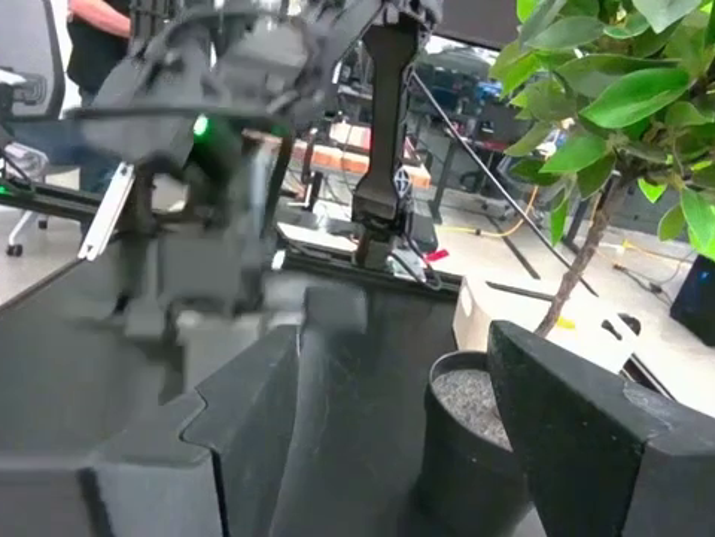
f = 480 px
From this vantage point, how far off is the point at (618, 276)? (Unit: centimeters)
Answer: 403.6 centimeters
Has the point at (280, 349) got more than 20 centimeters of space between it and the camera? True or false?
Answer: false
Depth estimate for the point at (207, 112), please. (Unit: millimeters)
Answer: 267 millimeters
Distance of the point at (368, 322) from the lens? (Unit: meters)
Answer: 0.616 meters
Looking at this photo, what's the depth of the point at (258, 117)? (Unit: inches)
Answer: 11.8 inches
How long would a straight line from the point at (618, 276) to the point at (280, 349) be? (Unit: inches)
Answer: 177.7 inches
